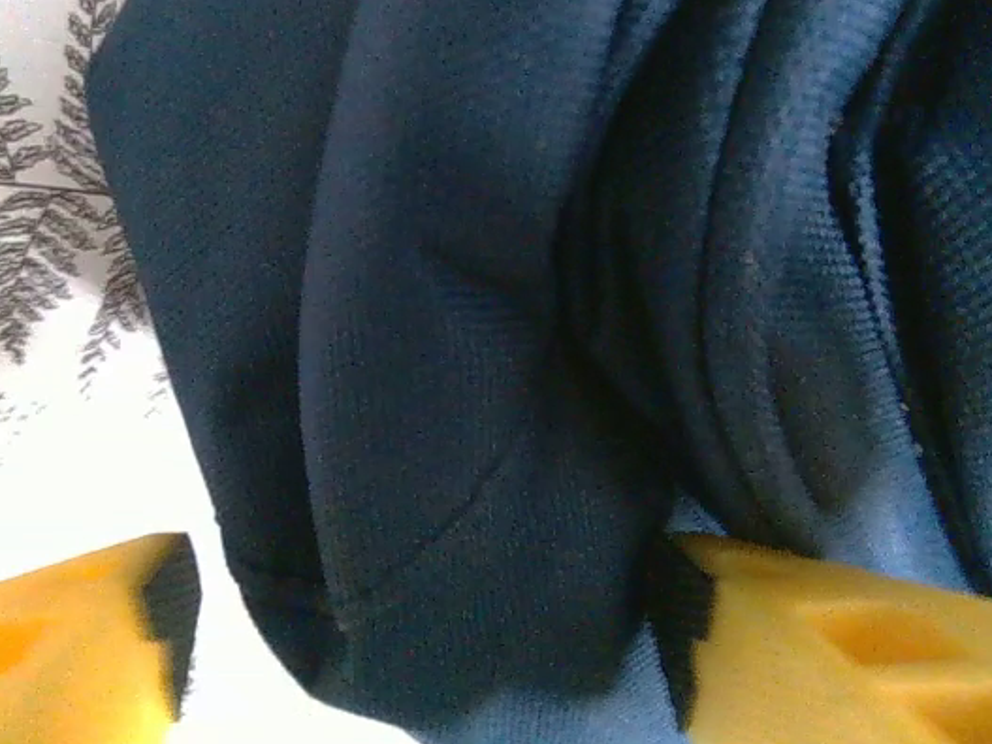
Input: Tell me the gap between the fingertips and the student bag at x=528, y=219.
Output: about 4.8 cm
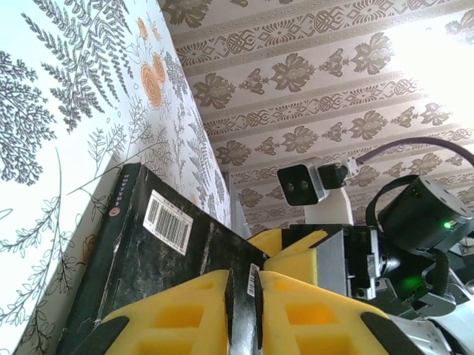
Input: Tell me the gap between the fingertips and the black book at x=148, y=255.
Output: about 8.4 cm
